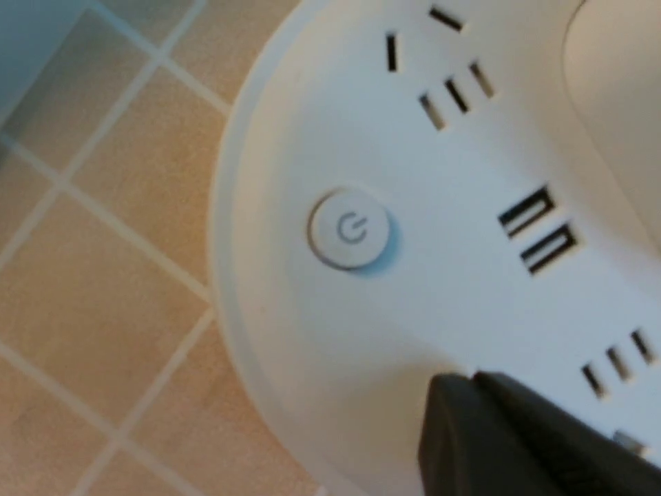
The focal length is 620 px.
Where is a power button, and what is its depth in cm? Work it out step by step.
Pixel: (348, 219)
Edges: (318, 204), (379, 255)
Span in pixels = √((379 − 318)² + (255 − 204)²) = 80 px
True span ≈ 1.5 cm
Distance from the camera = focal length × true span / span in pixels = 620 × 1.5 / 80 = 11.6 cm
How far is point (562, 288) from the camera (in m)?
0.120
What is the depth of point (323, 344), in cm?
11.6
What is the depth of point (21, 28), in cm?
14.1
